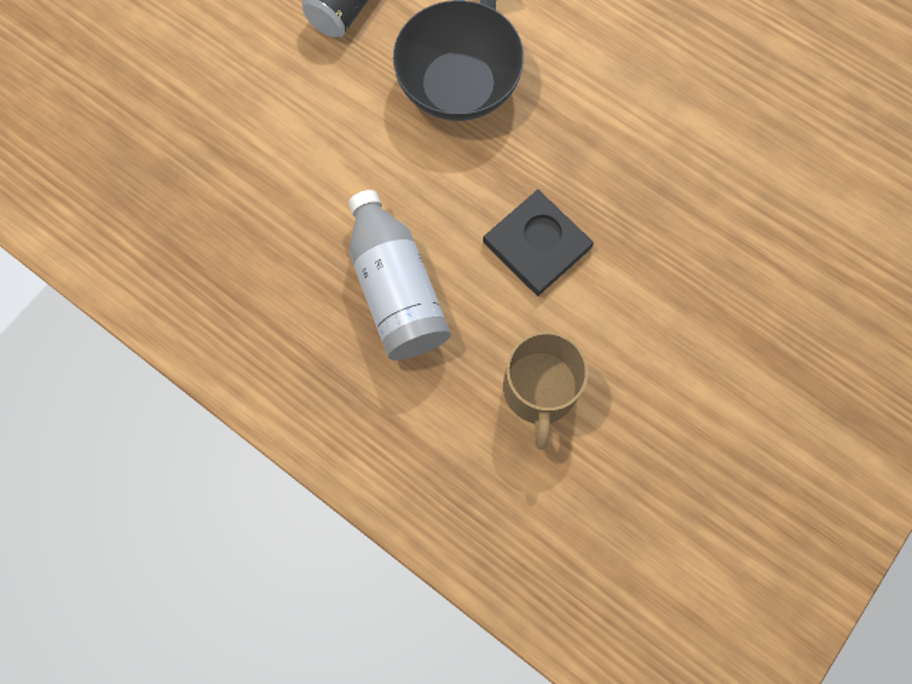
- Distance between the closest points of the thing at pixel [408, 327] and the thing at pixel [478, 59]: 10 centimetres
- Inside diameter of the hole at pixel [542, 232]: 4 centimetres
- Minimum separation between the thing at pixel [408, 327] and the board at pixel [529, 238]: 7 centimetres
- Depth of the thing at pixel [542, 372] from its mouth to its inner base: 7 centimetres
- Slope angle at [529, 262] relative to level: 0°
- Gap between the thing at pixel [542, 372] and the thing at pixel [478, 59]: 24 centimetres
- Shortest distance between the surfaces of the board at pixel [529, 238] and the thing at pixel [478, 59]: 9 centimetres
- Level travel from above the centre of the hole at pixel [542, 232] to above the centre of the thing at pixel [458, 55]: 20 centimetres
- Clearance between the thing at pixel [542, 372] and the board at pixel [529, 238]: 6 centimetres
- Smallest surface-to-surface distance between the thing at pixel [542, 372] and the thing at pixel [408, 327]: 6 centimetres
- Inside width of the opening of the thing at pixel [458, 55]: 13 centimetres
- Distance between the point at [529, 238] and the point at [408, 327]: 17 centimetres
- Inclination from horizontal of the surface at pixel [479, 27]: 58°
